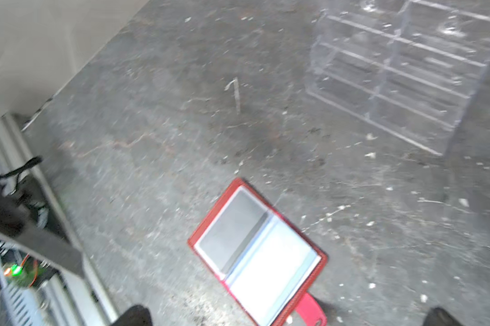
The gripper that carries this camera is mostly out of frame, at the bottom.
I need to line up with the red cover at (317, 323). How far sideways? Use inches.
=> Right: 1.2 inches
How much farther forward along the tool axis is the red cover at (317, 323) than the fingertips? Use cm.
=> Roughly 13.3 centimeters
